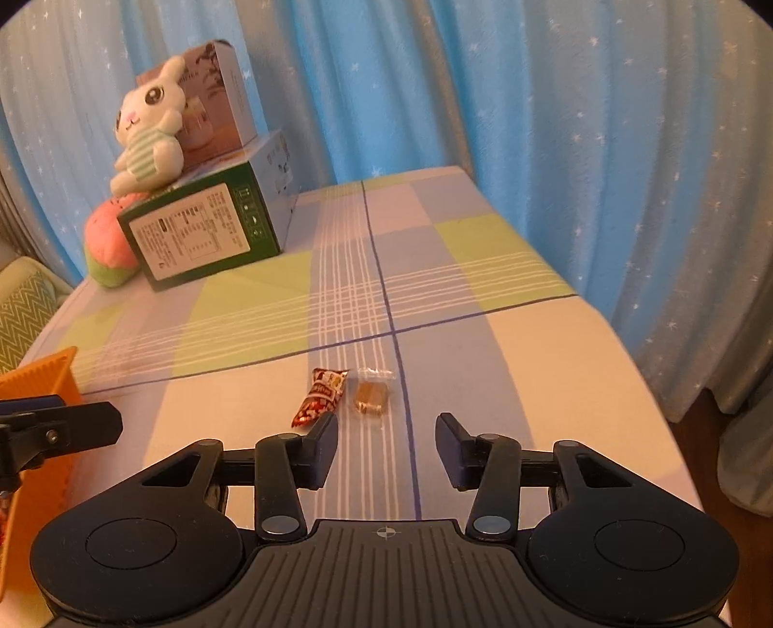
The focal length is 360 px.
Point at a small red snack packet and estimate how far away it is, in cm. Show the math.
Location: (326, 391)
Endpoints: (308, 394), (336, 405)
Size in pixels = √((336 - 308)² + (405 - 394)²) = 30 px
Real size ≈ 2.1 cm
Depth = focal length × real size / size in pixels = 360 × 2.1 / 30 = 25.2 cm
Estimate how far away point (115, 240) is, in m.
0.411
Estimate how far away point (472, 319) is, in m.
0.289
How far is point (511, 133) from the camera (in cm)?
57.3
